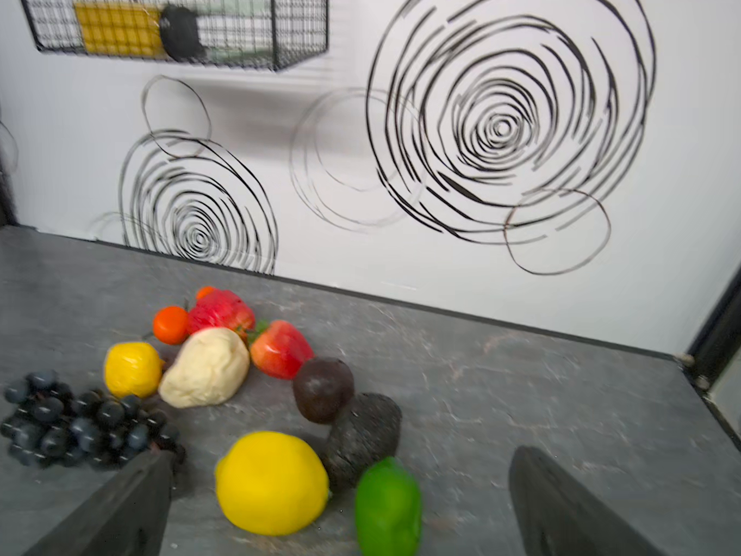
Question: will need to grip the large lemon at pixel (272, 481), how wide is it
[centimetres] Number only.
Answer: 8.3

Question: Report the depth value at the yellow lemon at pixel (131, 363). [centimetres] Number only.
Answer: 36.3

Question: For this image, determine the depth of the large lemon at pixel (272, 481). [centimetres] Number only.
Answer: 26.3

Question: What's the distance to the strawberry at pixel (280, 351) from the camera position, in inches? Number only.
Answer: 15.6

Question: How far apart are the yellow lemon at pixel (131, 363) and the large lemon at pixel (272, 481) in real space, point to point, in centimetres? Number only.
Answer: 19.5

